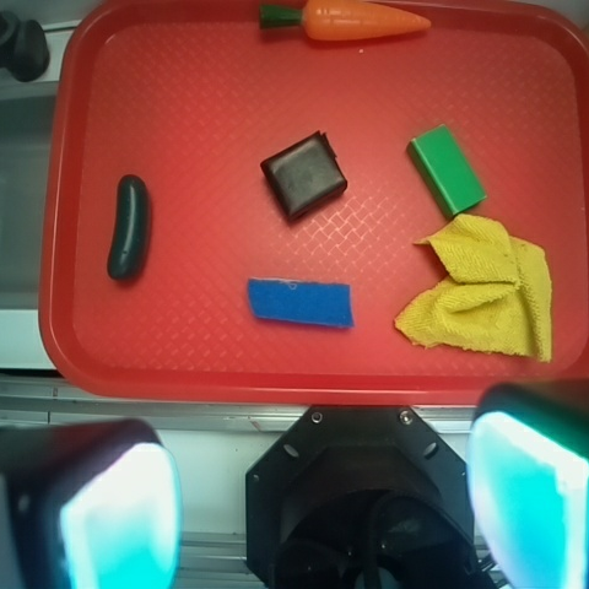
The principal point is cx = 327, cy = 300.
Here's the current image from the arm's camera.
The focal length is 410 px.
Suppose the camera sits at the origin with axes x right, y down, z forward. Where, in cm, is the blue sponge? Answer: (-1.9, 0.2, 28.1)
